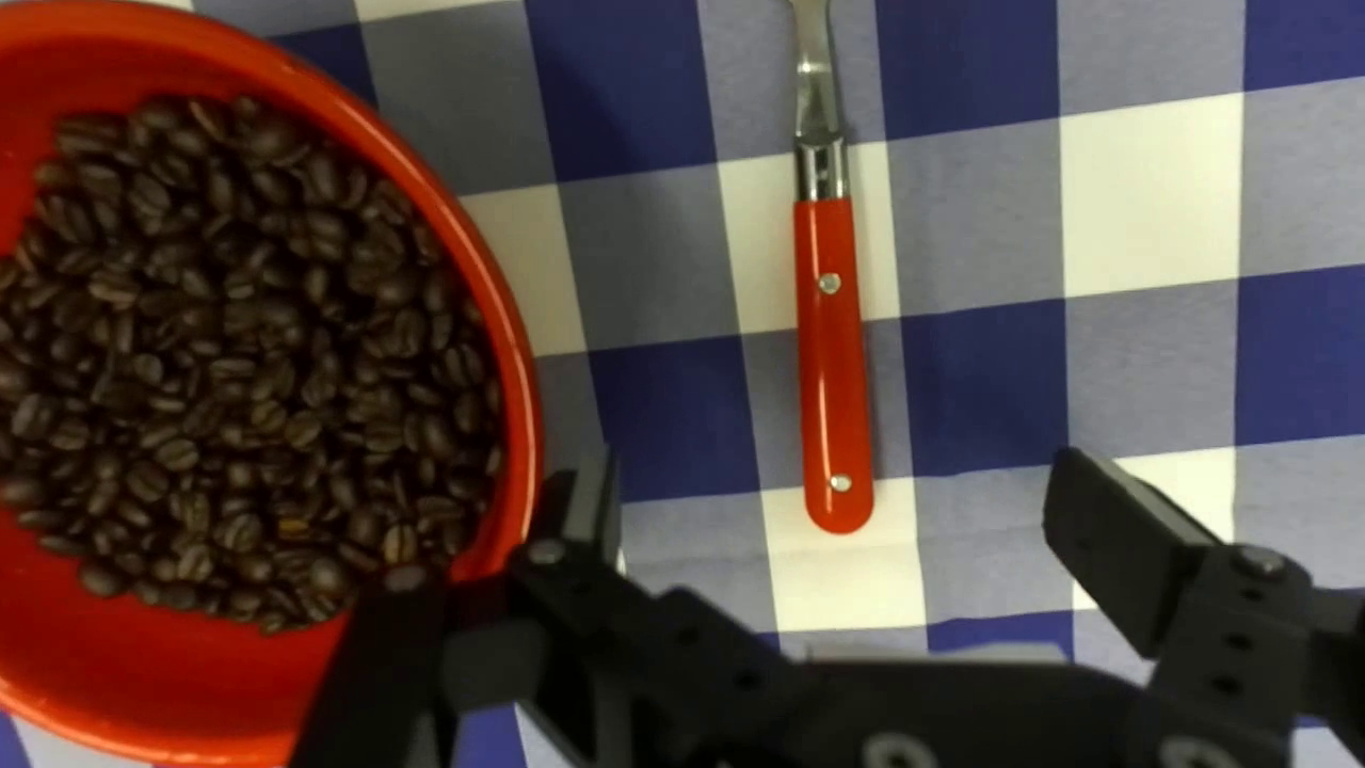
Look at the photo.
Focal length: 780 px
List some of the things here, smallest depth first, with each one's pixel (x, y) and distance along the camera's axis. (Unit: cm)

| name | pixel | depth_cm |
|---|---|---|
| coffee bean | [191, 141] | 17.4 |
| coffee bean | [89, 133] | 17.5 |
| blue checkered tablecloth | [1133, 232] | 19.0 |
| red bowl | [123, 676] | 19.4 |
| coffee bean | [71, 433] | 19.7 |
| coffee bean | [41, 520] | 19.8 |
| coffee bean | [239, 533] | 20.0 |
| coffee bean | [57, 544] | 20.0 |
| coffee bean | [145, 480] | 20.1 |
| coffee bean | [99, 578] | 20.1 |
| coffee bean | [181, 454] | 20.2 |
| coffee bean | [196, 562] | 20.2 |
| coffee bean | [255, 569] | 20.3 |
| coffee bean | [176, 595] | 20.3 |
| coffee bean | [148, 592] | 20.4 |

